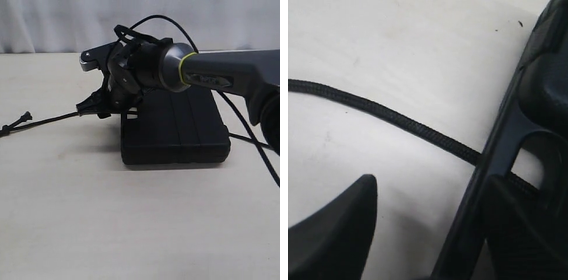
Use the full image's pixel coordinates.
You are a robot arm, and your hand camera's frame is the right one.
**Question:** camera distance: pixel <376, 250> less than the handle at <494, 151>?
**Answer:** nope

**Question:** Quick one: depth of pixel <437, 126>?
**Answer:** 17.3 cm

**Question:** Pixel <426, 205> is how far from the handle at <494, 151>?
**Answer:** 5.4 cm

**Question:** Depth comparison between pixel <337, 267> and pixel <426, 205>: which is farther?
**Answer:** pixel <426, 205>

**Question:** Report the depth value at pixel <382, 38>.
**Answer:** 18.1 cm

